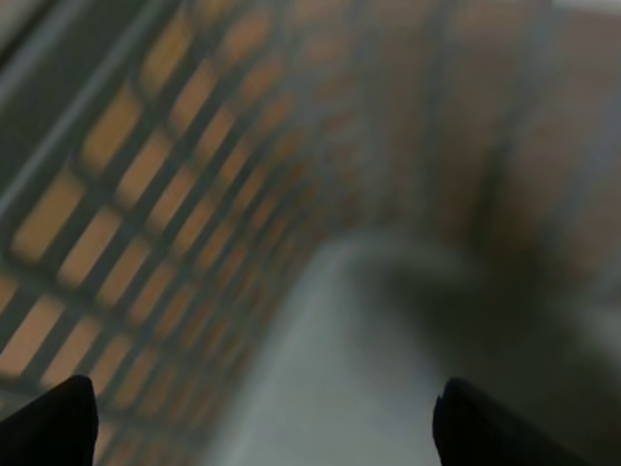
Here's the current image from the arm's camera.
### Please compute the straight-line distance between point (306, 323) and point (152, 448).
[A] 19.5 cm
[B] 8.7 cm
[C] 13.0 cm
[C]

### Relative to the camera, is point (306, 323) farther off than point (456, 26)?
[A] Yes
[B] No
[A]

### the depth at point (280, 302)?
[A] 23.3 cm
[B] 70.4 cm
[C] 48.7 cm
[D] 33.7 cm
[D]

### Okay, how far behind point (152, 448) does point (367, 213) sit?
[A] 62.4 cm
[B] 32.1 cm
[C] 16.5 cm
[D] 8.5 cm
[D]

### How far from the camera would you say point (401, 124) is?
[A] 72.7 cm
[B] 42.3 cm
[C] 24.6 cm
[C]

